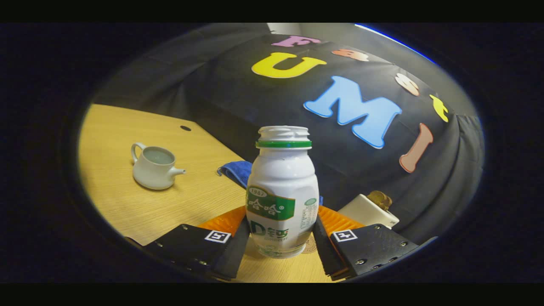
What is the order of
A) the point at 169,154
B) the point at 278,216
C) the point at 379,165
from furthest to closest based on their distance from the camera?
the point at 379,165 > the point at 169,154 > the point at 278,216

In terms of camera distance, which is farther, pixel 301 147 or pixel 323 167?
pixel 323 167

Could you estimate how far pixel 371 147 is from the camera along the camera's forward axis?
1.265 ft

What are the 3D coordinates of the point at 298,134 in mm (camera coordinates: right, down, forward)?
(18, -23, 87)

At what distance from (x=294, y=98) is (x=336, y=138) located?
0.23 meters

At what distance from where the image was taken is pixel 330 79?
37.2 cm

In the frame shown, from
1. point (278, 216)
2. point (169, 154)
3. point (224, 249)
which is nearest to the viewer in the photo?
point (224, 249)

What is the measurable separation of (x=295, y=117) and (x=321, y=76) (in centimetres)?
26.6

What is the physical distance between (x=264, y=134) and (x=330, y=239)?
4.00 inches

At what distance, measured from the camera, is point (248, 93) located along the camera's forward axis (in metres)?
0.46

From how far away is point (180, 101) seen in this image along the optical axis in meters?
0.44

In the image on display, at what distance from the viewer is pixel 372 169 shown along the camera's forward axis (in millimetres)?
398

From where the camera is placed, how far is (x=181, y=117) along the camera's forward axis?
494mm

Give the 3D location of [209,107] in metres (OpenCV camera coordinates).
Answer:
(-0.320, -0.323, 0.532)

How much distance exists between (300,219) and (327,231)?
27 millimetres

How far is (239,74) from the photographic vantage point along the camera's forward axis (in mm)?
454

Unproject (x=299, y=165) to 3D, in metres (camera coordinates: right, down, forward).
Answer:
(0.019, 0.002, 0.087)

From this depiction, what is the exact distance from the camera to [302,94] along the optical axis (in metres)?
0.41

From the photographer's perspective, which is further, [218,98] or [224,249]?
[218,98]

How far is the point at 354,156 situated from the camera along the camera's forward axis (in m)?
0.41

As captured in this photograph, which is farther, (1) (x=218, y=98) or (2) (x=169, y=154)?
(1) (x=218, y=98)

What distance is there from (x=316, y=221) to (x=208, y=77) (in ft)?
2.46

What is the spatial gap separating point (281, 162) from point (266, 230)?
0.07 m
